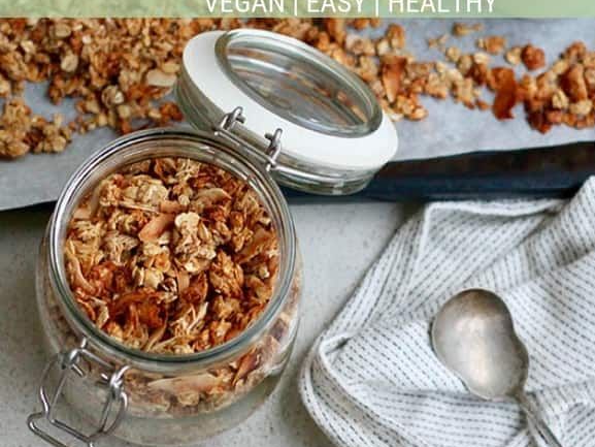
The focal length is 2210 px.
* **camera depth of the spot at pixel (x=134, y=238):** 36.9 inches
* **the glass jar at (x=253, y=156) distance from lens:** 37.3 inches
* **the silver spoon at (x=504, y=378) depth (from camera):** 39.9 inches
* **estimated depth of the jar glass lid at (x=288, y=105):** 39.5 inches
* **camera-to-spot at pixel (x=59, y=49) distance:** 41.1 inches
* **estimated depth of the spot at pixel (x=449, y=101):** 41.9 inches
